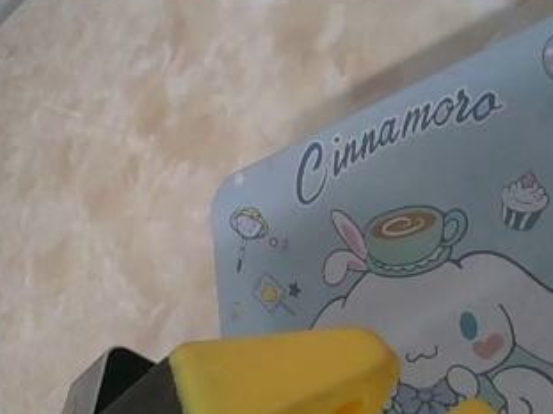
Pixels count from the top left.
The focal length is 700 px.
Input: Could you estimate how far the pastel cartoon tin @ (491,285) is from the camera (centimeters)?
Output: 20.4cm
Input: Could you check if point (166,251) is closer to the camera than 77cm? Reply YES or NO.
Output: YES
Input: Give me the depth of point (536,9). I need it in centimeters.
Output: 29.5cm
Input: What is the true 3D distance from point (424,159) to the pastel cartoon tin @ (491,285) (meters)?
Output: 0.048m
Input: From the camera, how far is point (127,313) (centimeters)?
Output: 45.3cm
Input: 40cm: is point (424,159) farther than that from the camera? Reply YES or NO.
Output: NO
